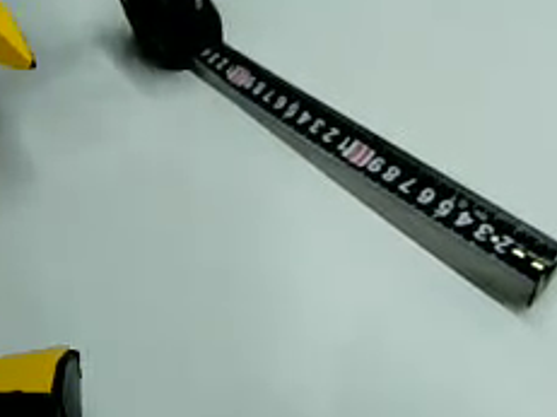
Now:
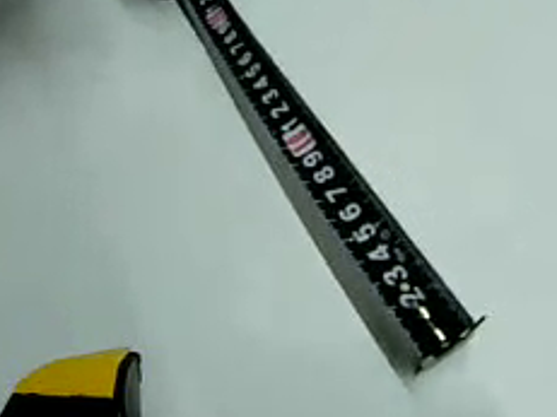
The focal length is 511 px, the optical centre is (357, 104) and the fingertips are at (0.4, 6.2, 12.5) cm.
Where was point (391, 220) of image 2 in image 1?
[465, 191]
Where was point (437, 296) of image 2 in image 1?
[525, 237]
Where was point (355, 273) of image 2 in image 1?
[446, 239]
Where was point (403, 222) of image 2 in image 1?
[476, 190]
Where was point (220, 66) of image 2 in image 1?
[257, 113]
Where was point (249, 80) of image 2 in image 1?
[291, 118]
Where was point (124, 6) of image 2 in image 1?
[134, 83]
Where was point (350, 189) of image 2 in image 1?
[420, 178]
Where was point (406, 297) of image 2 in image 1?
[499, 246]
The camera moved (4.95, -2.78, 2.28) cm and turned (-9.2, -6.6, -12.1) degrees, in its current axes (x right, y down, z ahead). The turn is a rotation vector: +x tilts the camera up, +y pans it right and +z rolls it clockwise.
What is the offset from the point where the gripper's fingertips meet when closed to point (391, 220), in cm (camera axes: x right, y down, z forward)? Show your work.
Same point in image 1: (465, 191)
Lens distortion: small
Without the rotation = (465, 191) rotated by (9.2, 6.6, 12.1) degrees = (513, 137)
Parallax in x = 513 - 391 = 122 px
Pixels from centre = 513 - 357 = 156 px
Depth = (focal length × move right - pixels from centre × move ahead) / parallax = (511 × 4.95 - 156 × 2.28) / 122 = (2529.45 - 355.68) / 122 = 2173.77 / 122 = 17.8 cm
Right of the camera = (x - centre x) × depth / focal length = (391 - 357) × 17.8 / 511 = 1.2 cm
Down from the camera = (y - centre y) × depth / focal length = (220 - 104) × 17.8 / 511 = 4.0 cm
Offset = (right, down, depth) - fingertips = (1.2, 4.0, 17.8) - (0.4, 6.2, 12.5) = (0.8, -2.2, 5.3) cm
Between the fingers? no
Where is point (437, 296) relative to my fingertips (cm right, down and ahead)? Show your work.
Same point in image 1: (525, 237)
Lens distortion: large, but it has little effect on this depth
Without the rotation = (525, 237) rotated by (9.2, 6.6, 12.1) degrees = (562, 195)
Parallax in x = 562 - 437 = 125 px
Pixels from centre = 562 - 357 = 205 px
Depth = (focal length × move right - pixels from centre × move ahead) / parallax = (511 × 4.95 - 205 × 2.28) / 125 = (2529.45 - 467.4) / 125 = 2062.05 / 125 = 16.5 cm
Right of the camera ≈ 2.7 cm
Down from the camera ≈ 6.6 cm
Offset = (right, down, depth) - fingertips = (2.7, 6.6, 16.5) - (0.4, 6.2, 12.5) = (2.3, 0.4, 4.0) cm
Between the fingers? no
